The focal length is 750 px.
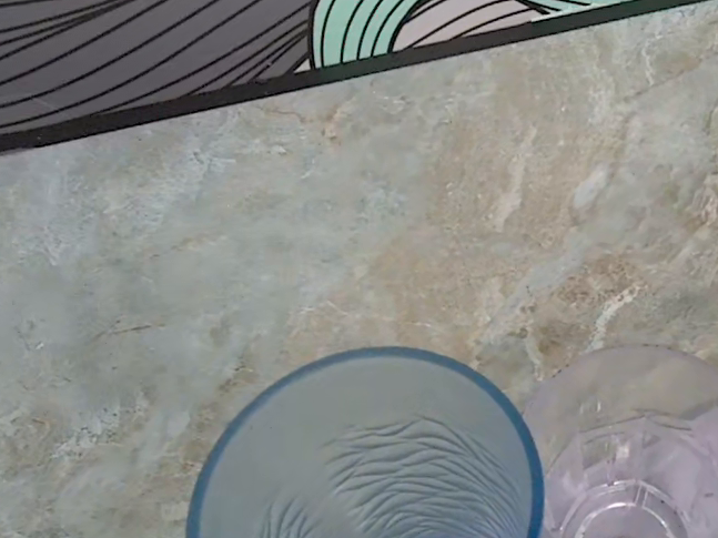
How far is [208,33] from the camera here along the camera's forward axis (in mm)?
541

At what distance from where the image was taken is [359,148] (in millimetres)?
479

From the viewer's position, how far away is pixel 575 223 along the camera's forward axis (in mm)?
411

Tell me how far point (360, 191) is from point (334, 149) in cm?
3.5

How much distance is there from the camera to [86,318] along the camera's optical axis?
43.9cm

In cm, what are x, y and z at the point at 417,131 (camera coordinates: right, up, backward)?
(3.9, 7.3, -47.7)

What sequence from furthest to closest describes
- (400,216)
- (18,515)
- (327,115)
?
(327,115) → (400,216) → (18,515)

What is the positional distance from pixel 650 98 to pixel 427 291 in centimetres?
18.7

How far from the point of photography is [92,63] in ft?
1.79

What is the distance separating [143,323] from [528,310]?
191mm

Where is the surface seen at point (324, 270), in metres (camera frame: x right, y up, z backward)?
(-0.014, -0.003, -0.428)

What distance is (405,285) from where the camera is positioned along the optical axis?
410 millimetres

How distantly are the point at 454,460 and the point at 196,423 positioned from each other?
192 millimetres

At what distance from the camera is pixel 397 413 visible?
0.22m

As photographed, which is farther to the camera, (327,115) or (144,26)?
(144,26)

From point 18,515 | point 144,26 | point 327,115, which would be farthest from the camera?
point 144,26

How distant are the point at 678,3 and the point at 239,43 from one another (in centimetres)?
28.3

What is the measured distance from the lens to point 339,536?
0.808ft

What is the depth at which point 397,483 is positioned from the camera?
9.56 inches

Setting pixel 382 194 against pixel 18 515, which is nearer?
pixel 18 515

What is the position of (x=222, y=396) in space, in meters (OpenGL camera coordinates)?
(-0.060, -0.059, -0.392)

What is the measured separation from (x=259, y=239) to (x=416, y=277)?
0.09m

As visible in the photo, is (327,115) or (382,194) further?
(327,115)
